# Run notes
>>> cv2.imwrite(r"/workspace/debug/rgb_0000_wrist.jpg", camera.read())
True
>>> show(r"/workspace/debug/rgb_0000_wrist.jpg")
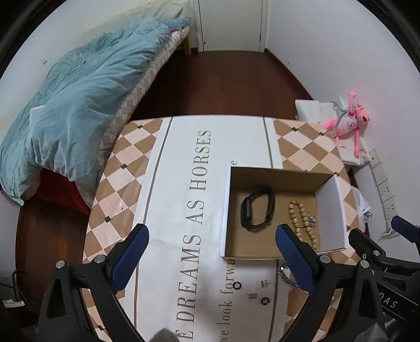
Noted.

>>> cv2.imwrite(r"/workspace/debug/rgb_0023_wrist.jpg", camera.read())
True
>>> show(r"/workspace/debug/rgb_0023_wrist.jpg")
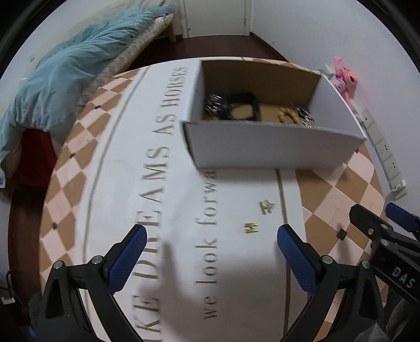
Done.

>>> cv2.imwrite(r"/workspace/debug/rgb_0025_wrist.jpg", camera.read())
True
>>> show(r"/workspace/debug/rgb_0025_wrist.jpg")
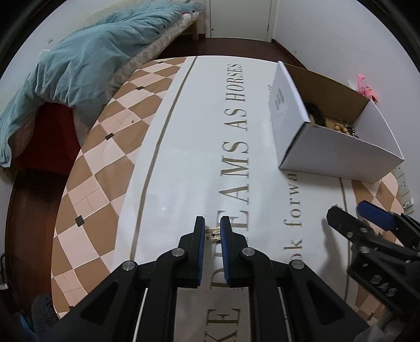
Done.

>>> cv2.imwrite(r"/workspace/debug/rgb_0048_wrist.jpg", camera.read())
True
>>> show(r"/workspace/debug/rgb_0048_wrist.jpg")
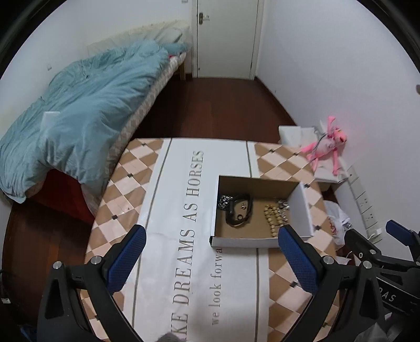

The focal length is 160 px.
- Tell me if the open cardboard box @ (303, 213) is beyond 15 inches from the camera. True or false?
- false
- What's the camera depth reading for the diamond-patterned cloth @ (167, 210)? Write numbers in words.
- thirteen inches
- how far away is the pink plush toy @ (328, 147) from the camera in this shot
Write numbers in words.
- twenty-nine inches
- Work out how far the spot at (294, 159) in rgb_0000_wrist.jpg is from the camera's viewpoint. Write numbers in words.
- twelve inches
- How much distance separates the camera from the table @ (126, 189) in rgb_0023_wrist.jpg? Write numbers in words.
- seven inches
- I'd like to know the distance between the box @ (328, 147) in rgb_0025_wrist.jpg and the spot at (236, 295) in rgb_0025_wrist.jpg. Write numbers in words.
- six inches
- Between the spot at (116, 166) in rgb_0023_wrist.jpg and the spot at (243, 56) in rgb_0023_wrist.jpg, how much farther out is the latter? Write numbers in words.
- forty inches
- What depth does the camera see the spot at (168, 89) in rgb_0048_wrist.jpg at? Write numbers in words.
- seventy inches
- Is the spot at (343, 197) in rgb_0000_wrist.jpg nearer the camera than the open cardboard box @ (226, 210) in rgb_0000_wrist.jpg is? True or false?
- false
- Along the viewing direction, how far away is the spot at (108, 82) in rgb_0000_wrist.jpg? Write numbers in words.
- fourteen inches
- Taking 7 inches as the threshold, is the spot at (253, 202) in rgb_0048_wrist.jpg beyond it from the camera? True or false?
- true
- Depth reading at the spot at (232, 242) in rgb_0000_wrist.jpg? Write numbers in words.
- nine inches
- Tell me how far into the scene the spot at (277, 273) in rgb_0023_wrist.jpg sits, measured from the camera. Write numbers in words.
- five inches
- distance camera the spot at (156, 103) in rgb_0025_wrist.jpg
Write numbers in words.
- eight inches
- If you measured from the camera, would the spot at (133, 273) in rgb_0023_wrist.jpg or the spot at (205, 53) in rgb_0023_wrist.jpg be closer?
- the spot at (133, 273) in rgb_0023_wrist.jpg
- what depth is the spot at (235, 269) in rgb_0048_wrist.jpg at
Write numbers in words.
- ten inches
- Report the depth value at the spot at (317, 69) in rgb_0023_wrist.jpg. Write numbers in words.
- twenty-eight inches
